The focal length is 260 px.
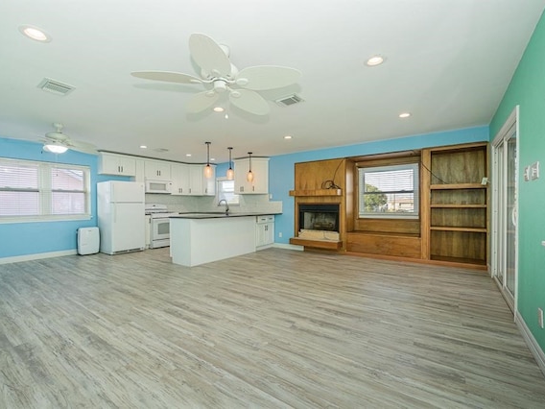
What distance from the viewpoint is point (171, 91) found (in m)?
2.97

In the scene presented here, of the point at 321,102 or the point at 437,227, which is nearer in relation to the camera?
the point at 321,102

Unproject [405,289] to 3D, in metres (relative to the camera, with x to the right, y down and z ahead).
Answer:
(1.80, 1.16, 3.62)

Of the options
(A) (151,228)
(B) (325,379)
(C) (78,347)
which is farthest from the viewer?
(A) (151,228)

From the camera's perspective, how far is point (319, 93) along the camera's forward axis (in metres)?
3.14

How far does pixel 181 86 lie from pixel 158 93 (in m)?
0.39

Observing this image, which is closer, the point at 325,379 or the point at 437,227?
the point at 325,379

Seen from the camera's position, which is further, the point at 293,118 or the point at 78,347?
the point at 293,118

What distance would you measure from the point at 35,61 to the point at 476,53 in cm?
402

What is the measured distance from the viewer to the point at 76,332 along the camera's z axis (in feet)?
7.52

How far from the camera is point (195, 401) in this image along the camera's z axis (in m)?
1.52

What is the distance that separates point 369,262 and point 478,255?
78.7 inches

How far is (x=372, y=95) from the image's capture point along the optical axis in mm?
3244

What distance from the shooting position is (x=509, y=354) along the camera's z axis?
210 centimetres

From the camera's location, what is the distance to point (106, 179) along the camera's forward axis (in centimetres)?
640

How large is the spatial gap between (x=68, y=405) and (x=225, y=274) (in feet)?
9.48

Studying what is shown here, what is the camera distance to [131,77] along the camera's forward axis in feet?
8.68

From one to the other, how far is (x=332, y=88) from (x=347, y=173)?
10.9 feet

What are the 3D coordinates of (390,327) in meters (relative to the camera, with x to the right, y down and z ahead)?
(1.11, 1.17, 2.50)

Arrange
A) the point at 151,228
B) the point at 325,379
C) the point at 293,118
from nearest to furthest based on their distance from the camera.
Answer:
the point at 325,379 → the point at 293,118 → the point at 151,228

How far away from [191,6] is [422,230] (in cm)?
525

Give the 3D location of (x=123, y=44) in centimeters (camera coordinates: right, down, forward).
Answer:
(-125, -133, 209)

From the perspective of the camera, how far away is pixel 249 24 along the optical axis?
190cm
